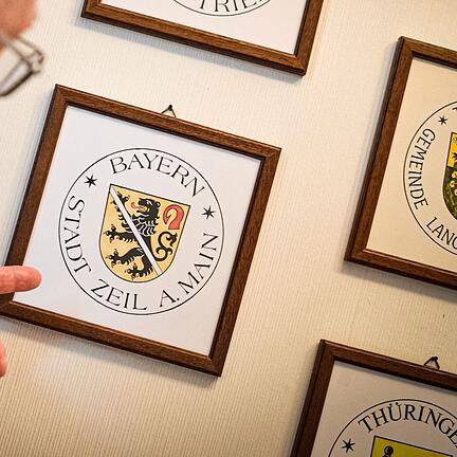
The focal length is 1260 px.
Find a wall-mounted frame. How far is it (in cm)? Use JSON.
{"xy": [161, 236], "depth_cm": 108.8}
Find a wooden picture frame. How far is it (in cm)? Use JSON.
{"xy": [240, 257], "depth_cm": 108.3}
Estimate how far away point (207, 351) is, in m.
1.082
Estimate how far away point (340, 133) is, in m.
1.105
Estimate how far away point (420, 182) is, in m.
1.099
